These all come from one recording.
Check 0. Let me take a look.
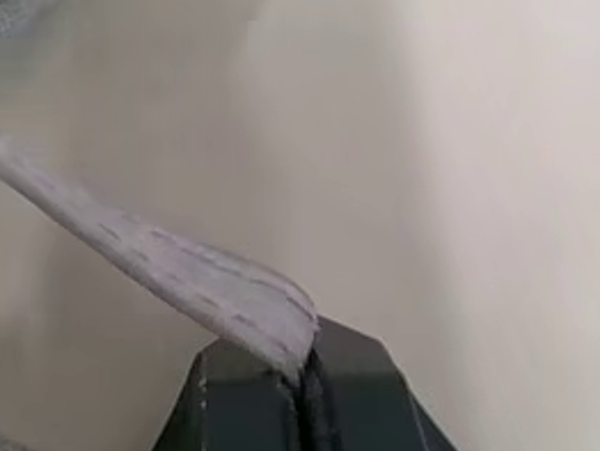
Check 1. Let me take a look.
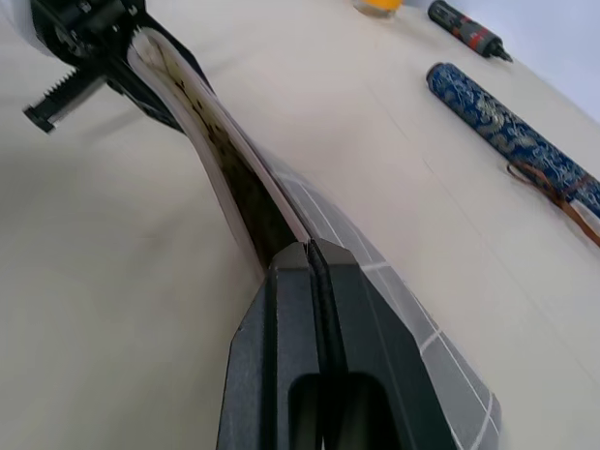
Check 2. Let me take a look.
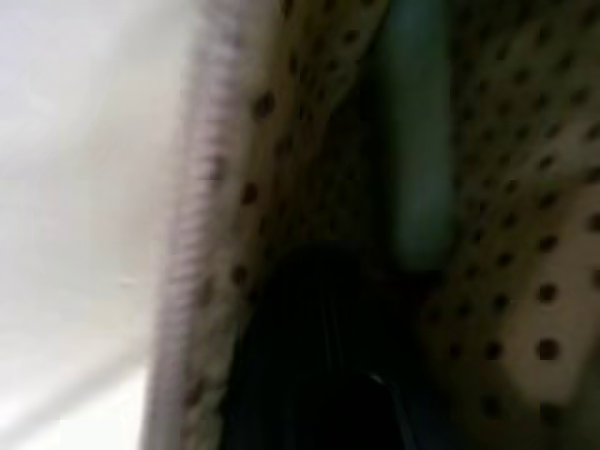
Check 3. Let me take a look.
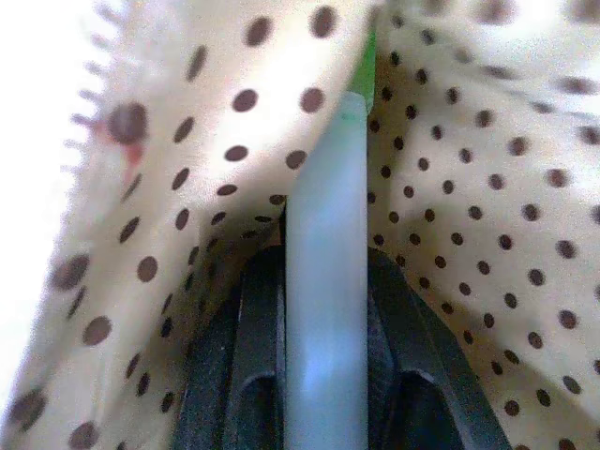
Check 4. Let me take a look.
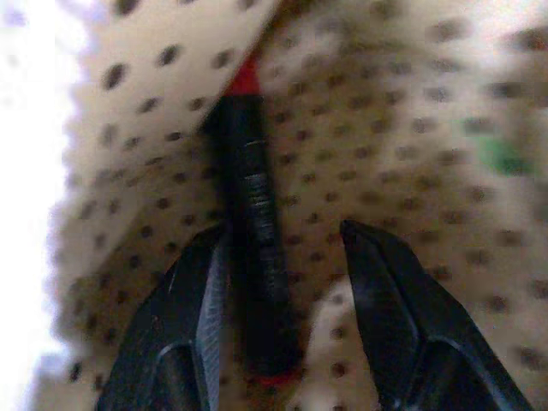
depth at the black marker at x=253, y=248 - 9.8 cm
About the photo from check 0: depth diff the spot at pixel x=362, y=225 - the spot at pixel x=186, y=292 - 2.8 cm
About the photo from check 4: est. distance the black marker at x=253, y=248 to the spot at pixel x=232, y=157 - 2.7 cm
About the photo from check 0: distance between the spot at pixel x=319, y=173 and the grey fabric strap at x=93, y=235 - 3.8 cm
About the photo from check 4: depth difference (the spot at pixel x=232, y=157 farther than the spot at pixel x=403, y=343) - 3.0 cm
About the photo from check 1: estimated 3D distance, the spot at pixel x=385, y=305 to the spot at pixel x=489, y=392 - 17.1 cm
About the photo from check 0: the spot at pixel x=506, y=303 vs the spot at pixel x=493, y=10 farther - The spot at pixel x=493, y=10
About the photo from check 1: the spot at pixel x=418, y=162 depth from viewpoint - 34.3 cm
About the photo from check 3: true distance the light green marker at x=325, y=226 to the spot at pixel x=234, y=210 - 1.8 cm
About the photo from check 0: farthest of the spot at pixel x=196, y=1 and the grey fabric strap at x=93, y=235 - The spot at pixel x=196, y=1
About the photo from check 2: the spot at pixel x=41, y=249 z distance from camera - 10.6 cm
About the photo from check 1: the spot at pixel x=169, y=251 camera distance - 20.7 cm
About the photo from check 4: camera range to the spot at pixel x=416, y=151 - 9.3 cm
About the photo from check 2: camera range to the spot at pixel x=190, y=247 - 6.8 cm
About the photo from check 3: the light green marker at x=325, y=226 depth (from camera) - 6.7 cm
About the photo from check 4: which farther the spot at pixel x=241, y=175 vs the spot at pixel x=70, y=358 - The spot at pixel x=241, y=175
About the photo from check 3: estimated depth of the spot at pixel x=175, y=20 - 5.1 cm
